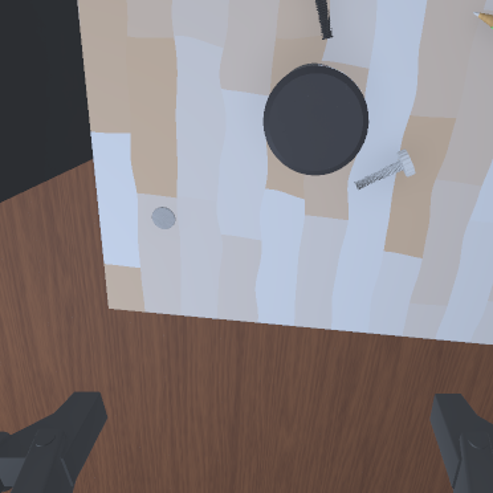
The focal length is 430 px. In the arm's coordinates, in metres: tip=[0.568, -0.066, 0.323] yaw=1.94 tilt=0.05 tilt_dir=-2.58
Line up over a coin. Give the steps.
Coin: pixel (163, 218)
Where the gripper would land: (295, 167)
Error right in the image ≈ -0.129 m
Error up in the image ≈ -0.050 m
Image right, in the arm's axes = (cos(yaw), sin(yaw)) = (cos(1.94), sin(1.94)) = (-0.361, 0.933)
Image up, in the arm's axes = (-sin(yaw), cos(yaw)) = (-0.933, -0.361)
Move = error right × image right + error up × image up = -0.129 × (-0.361, 0.933) + (-0.050) × (-0.933, -0.361) = (0.093, -0.102) m
Target = tip + move = (0.568, -0.066) + (0.093, -0.102) = (0.661, -0.168) m
Length of the move = √(0.093² + (-0.102)²) = 0.138 m
Lined up already (within 0.02 m)? 0.138 ≥ 0.02, so no
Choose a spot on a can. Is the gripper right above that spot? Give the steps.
Can: pixel (316, 119)
Where the gripper would land: (295, 167)
Error right in the image ≈ 0.017 m
Error up in the image ≈ 0.057 m
Image right, in the arm's axes = (cos(yaw), sin(yaw)) = (cos(1.94), sin(1.94)) = (-0.361, 0.933)
Image up, in the arm's axes = (-sin(yaw), cos(yaw)) = (-0.933, -0.361)
Move = error right × image right + error up × image up = 0.017 × (-0.361, 0.933) + 0.057 × (-0.933, -0.361) = (-0.059, -0.005) m
Target = tip + move = (0.568, -0.066) + (-0.059, -0.005) = (0.509, -0.071) m
Length of the move = √((-0.059)² + (-0.005)²) = 0.059 m
Lined up (within 0.02 m)? 0.059 ≥ 0.02, so no
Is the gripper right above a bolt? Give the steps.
Bolt: pixel (390, 170)
Where the gripper would land: (295, 167)
Error right in the image ≈ 0.085 m
Error up in the image ≈ 0.000 m
Image right, in the arm's axes = (cos(yaw), sin(yaw)) = (cos(1.94), sin(1.94)) = (-0.361, 0.933)
Image up, in the arm's axes = (-sin(yaw), cos(yaw)) = (-0.933, -0.361)
Move = error right × image right + error up × image up = 0.085 × (-0.361, 0.933) + 0.000 × (-0.933, -0.361) = (-0.031, 0.079) m
Target = tip + move = (0.568, -0.066) + (-0.031, 0.079) = (0.537, 0.013) m
Length of the move = √((-0.031)² + 0.079²) = 0.085 m
Lined up (within 0.02 m)? 0.085 ≥ 0.02, so no
